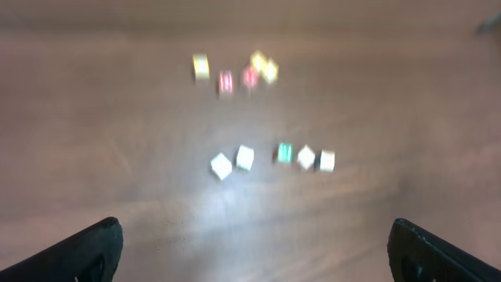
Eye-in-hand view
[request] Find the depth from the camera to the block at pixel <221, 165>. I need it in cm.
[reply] It's roughly 48.3 centimeters from the lens.
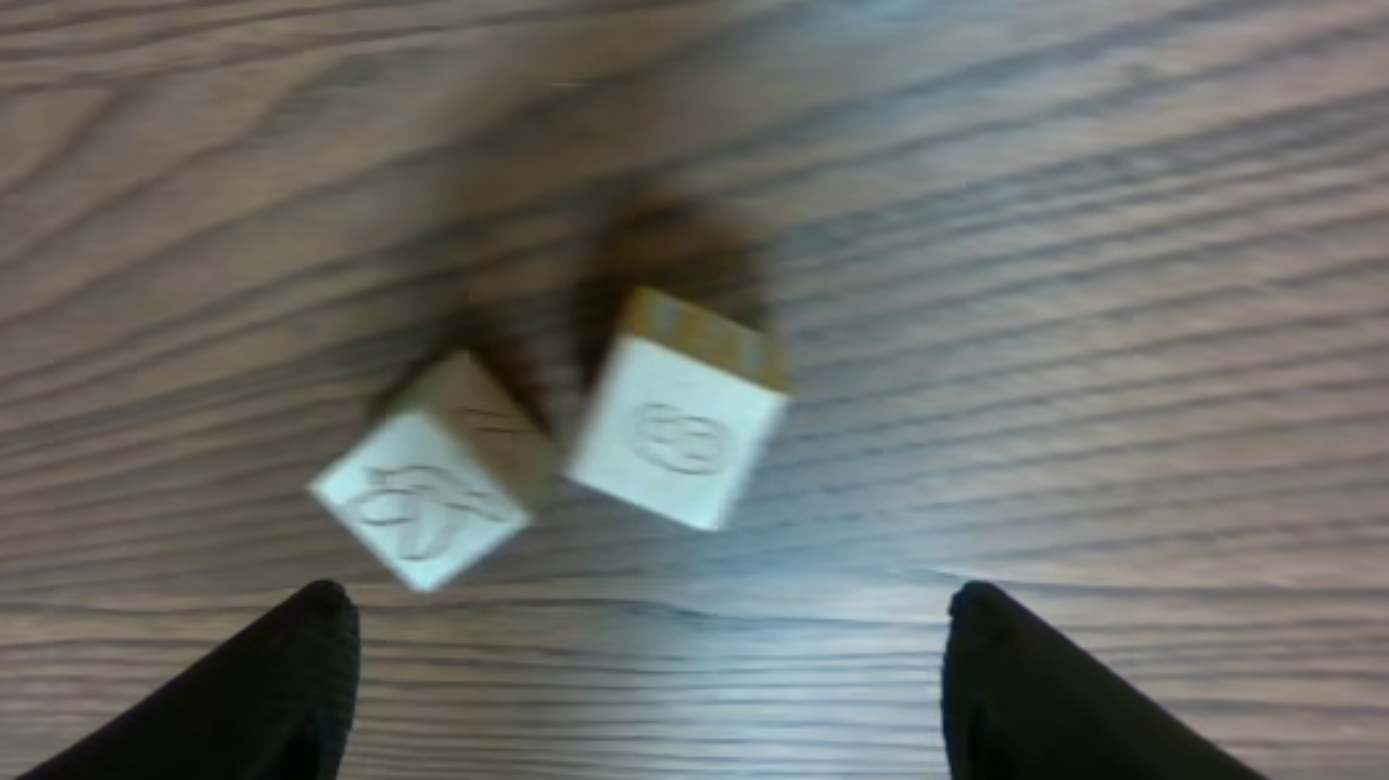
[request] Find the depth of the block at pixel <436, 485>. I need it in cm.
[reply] It's roughly 15.4 centimeters from the lens.
